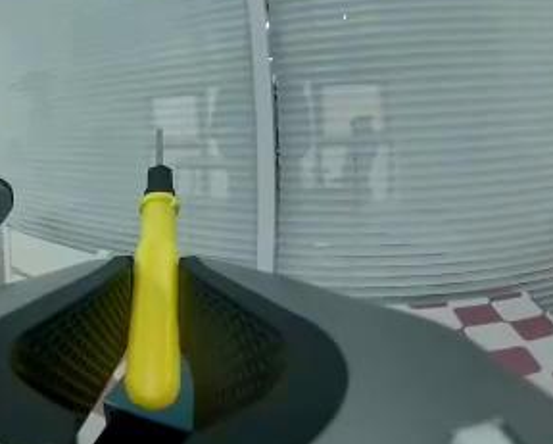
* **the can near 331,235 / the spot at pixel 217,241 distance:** Not in this picture.
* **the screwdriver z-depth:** 4 in.
